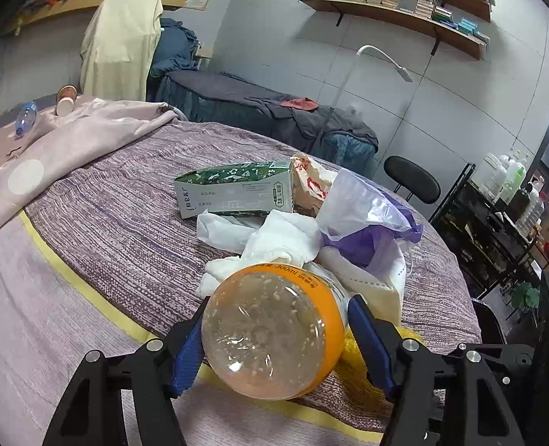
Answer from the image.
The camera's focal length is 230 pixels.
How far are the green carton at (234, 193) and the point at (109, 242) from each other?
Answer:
Around 5.4 inches, point to point.
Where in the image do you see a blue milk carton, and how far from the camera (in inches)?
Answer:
I can't answer that: there isn't a blue milk carton in the photo.
